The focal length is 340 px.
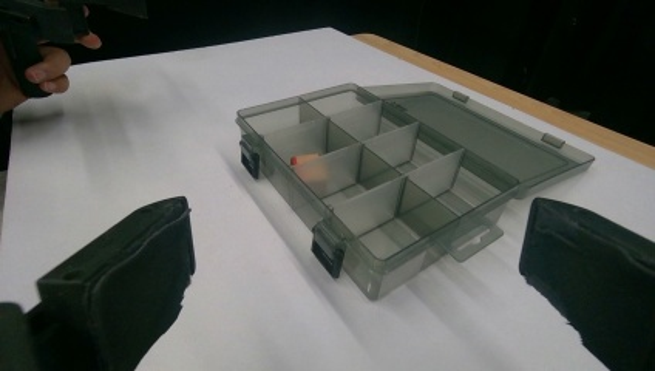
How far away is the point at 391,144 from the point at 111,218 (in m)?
0.225

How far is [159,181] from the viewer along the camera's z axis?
0.283 meters

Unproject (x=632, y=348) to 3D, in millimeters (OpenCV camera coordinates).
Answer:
(57, 31, 63)

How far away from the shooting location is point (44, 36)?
0.235 meters

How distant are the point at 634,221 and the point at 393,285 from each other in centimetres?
21.5

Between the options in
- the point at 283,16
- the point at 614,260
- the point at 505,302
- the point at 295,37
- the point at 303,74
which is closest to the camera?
the point at 614,260

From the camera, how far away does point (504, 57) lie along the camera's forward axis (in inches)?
50.56

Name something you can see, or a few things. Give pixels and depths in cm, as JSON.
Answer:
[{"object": "box", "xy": [369, 178], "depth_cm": 26.9}]

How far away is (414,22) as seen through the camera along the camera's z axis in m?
1.341

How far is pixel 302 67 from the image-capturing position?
493 millimetres

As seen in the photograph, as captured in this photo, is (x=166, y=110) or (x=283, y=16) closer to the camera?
(x=166, y=110)

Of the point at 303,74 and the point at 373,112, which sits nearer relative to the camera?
the point at 373,112

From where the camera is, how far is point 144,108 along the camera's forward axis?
379 mm

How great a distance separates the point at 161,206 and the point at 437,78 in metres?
0.468

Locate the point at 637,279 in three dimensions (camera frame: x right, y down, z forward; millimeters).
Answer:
(56, 17, 60)

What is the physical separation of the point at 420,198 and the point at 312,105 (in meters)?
0.157

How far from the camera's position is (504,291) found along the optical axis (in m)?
0.212

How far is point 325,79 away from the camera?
0.461 m
